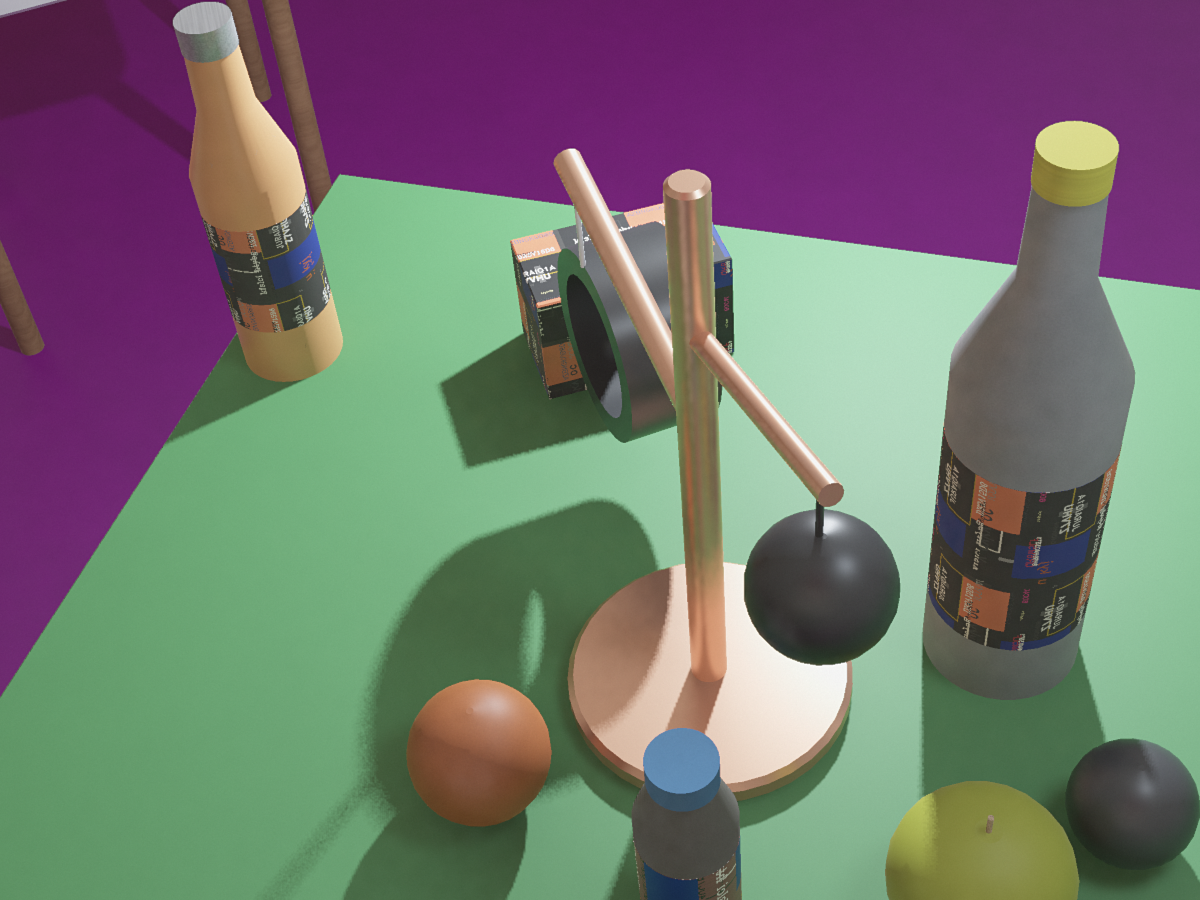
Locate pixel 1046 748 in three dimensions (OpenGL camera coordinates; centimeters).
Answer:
(21.1, -14.1, -80.4)

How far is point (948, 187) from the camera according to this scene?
2117 mm

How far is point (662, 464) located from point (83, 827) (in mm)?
357

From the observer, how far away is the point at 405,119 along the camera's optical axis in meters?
2.303

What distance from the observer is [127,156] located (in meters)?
2.292

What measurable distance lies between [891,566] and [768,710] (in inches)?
8.92

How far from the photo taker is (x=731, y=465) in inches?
37.15

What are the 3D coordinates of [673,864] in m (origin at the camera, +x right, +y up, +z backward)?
(0.029, -0.165, -0.676)

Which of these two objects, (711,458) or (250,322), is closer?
(711,458)

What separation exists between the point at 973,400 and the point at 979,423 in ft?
0.034

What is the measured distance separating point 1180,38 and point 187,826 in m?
1.930

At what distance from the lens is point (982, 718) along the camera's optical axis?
0.818m

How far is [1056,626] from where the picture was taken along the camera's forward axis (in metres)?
0.787

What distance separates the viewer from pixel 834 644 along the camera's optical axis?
0.596 meters

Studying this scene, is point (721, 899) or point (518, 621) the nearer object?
point (721, 899)

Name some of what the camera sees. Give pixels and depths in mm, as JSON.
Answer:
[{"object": "ball", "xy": [821, 588], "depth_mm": 590}]

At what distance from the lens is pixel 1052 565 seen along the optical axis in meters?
0.751
